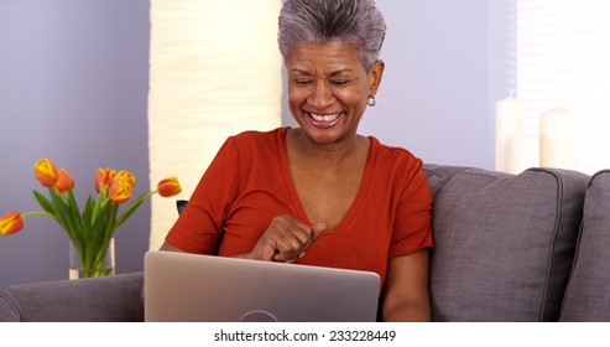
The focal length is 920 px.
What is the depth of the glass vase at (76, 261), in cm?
263.3
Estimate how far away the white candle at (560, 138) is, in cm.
246.1
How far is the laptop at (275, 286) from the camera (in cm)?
141.5
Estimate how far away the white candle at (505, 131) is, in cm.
253.7
